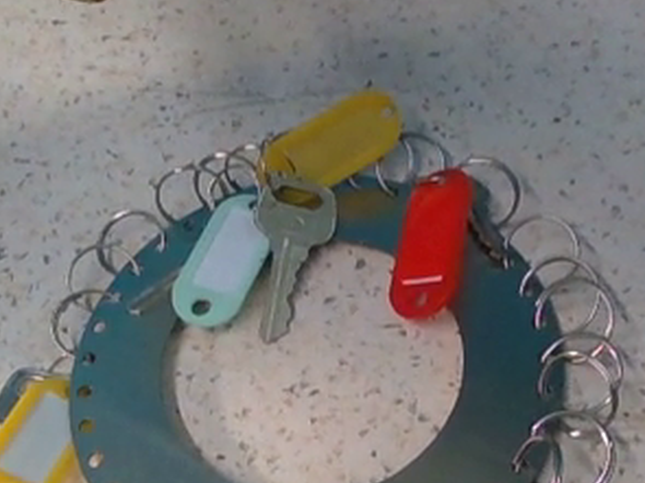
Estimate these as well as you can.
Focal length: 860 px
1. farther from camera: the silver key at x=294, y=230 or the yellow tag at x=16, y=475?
the silver key
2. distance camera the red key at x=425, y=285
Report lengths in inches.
9.5 in
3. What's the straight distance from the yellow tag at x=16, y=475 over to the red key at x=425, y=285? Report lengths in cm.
12.3 cm
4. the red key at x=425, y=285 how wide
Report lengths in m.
0.019 m
